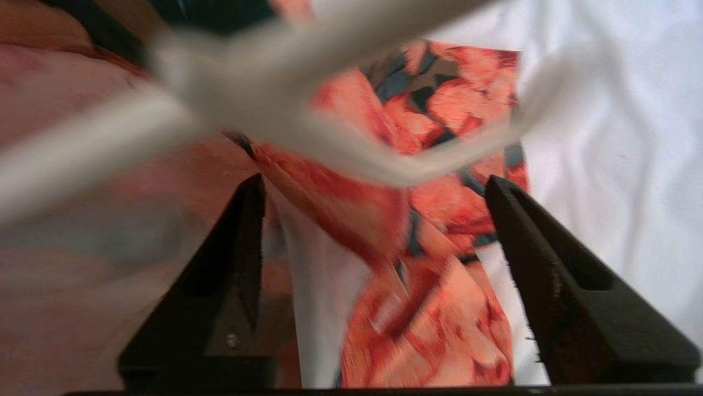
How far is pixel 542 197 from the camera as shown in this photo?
0.941 ft

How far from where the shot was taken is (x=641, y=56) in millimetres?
256

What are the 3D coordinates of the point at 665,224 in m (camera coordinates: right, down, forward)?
(0.225, 0.019, 0.251)

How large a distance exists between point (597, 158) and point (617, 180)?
0.070 ft

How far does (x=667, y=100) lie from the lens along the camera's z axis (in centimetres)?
25.0

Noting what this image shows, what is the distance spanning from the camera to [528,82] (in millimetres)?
280

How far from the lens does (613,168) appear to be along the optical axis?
0.866 feet

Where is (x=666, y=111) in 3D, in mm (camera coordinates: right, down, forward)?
(225, -62, 250)

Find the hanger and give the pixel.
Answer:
[264,104]

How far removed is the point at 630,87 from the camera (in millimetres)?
259

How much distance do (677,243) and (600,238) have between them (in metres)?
0.04

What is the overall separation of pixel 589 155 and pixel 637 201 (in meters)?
0.05

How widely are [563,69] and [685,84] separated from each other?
0.08 metres

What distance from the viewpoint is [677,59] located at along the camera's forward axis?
0.812 ft

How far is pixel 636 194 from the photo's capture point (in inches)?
10.19
